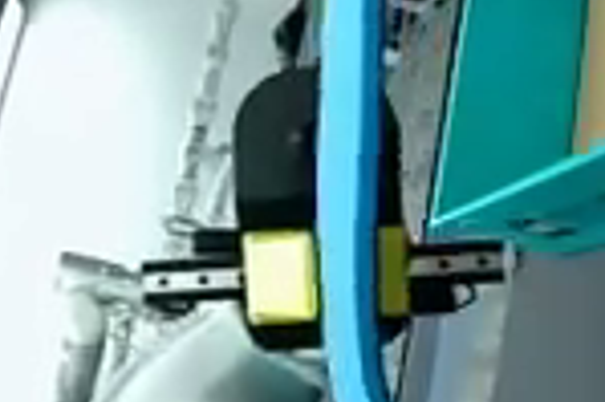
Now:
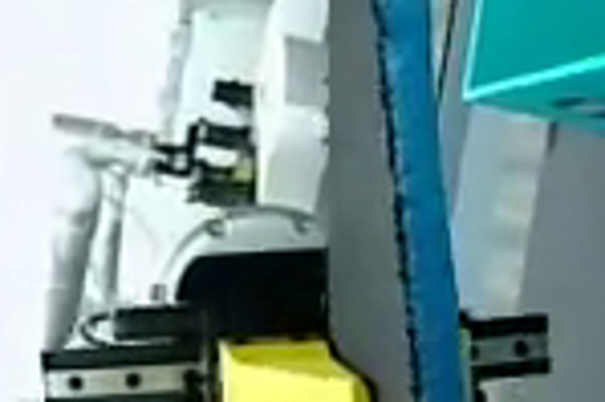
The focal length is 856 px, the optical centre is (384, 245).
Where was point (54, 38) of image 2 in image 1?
[63, 185]
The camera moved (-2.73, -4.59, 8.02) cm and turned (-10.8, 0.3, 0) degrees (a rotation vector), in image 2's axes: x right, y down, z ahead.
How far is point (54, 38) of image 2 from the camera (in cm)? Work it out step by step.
Match in image 1: (63, 185)
Lens distortion: too large to triangulate
Depth ≈ 447.6 cm
